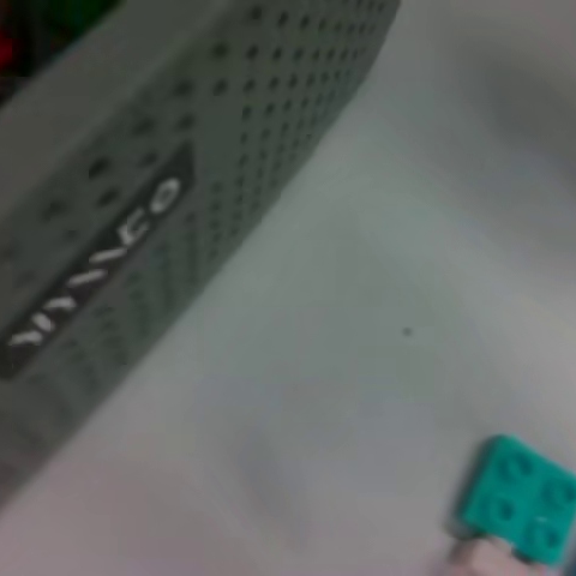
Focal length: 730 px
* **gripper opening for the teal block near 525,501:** 0.031 m
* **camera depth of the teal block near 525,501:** 0.229 m
